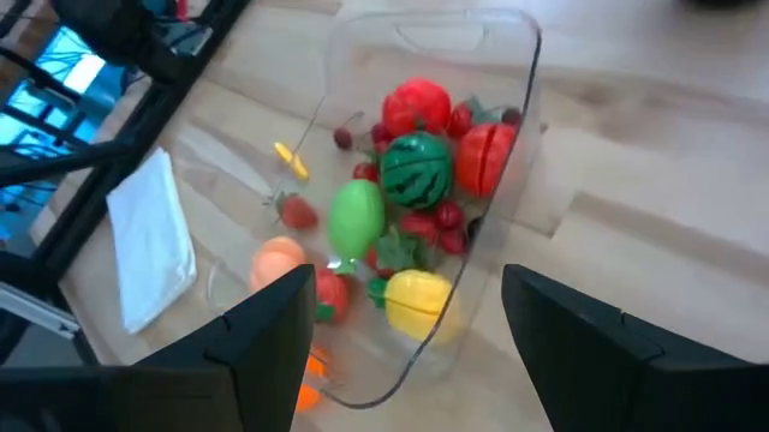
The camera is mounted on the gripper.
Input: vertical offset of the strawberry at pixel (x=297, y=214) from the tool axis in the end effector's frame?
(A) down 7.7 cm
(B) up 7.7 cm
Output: A
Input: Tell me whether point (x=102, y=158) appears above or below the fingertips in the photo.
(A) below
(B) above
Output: B
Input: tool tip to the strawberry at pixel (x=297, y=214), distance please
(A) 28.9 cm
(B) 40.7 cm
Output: A
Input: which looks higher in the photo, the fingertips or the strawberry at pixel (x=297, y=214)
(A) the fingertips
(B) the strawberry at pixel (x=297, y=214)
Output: B
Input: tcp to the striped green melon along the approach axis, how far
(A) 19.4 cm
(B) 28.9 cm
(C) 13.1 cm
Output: A
